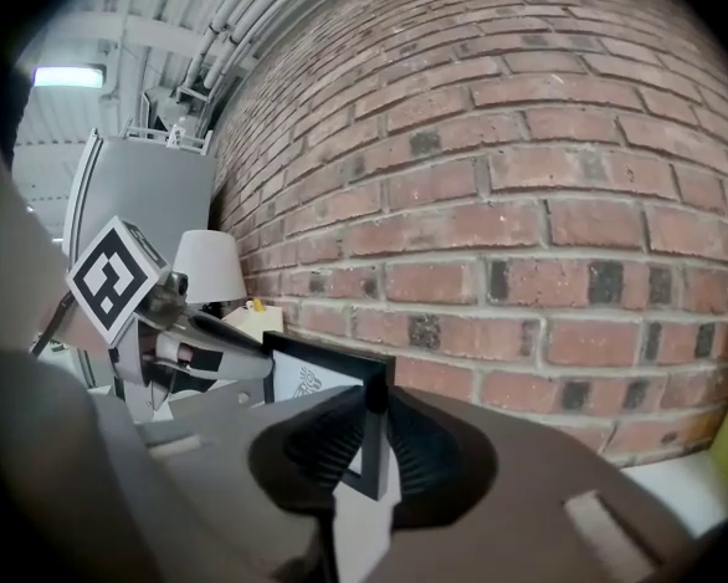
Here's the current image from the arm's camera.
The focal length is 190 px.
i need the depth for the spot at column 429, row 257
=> That's 0.201 m.
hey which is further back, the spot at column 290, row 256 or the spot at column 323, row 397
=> I'd go with the spot at column 290, row 256.
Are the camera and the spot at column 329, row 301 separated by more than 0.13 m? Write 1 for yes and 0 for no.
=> 1
